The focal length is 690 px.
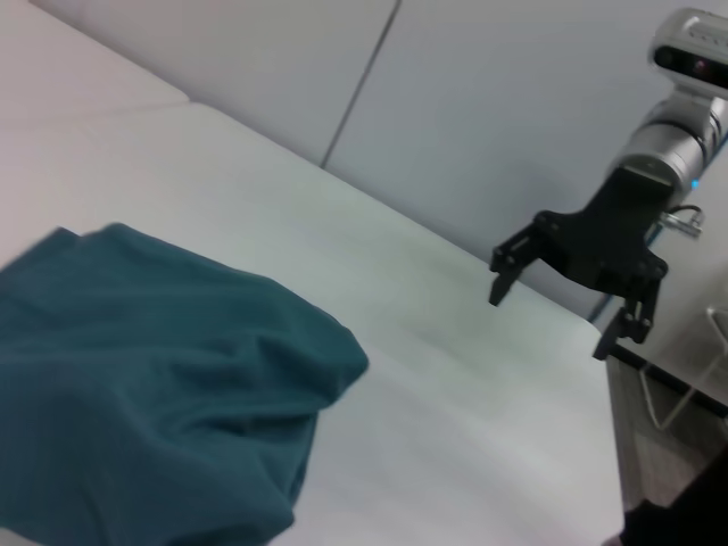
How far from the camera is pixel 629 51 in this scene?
753 millimetres

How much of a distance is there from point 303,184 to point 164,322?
15.31 inches

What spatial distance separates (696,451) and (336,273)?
2.574 metres

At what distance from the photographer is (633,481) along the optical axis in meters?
2.280

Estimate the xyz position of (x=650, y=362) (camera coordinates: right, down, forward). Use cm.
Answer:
(126.0, 36.9, 300.1)

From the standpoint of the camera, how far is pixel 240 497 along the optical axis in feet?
0.982

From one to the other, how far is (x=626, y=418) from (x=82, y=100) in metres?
2.466

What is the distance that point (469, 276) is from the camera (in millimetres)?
782

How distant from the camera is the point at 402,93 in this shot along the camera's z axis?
83.5cm

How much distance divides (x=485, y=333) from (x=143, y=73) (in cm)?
54.3

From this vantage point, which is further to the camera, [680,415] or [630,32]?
[680,415]

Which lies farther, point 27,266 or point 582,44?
point 582,44

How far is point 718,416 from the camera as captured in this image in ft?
10.170

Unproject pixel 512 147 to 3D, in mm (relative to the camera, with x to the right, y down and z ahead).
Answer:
(184, -153, 822)

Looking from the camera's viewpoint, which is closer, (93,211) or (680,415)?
(93,211)

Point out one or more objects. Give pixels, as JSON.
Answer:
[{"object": "shirt", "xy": [138, 377]}]

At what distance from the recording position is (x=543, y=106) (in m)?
0.797

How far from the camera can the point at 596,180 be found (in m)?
0.808
